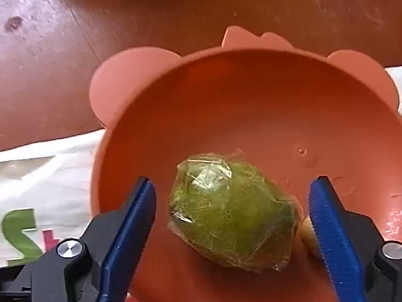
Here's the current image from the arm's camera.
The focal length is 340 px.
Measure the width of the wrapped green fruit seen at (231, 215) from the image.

48 millimetres

